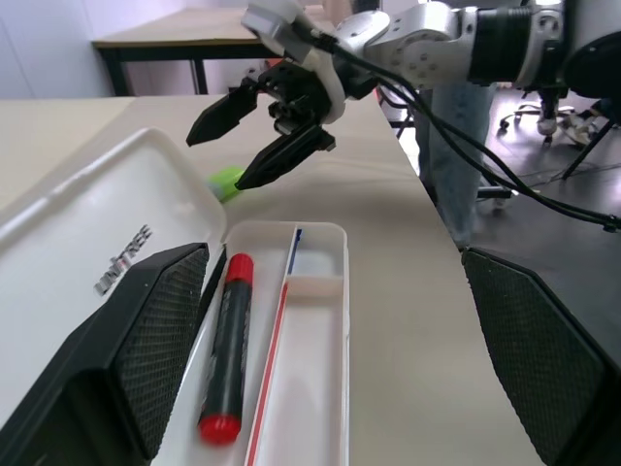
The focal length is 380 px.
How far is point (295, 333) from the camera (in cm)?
22.4
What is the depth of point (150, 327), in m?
0.07
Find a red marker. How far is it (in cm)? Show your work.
Position in the image: (225, 360)
Opposite edges: (213, 346), (246, 352)
Size in pixels = √((246 − 213)² + (352 − 346)²) = 34 px
Actual size ≈ 1.7 cm
Depth = focal length × actual size / size in pixels = 380 × 1.7 / 34 = 19.0 cm
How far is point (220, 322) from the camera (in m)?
0.20
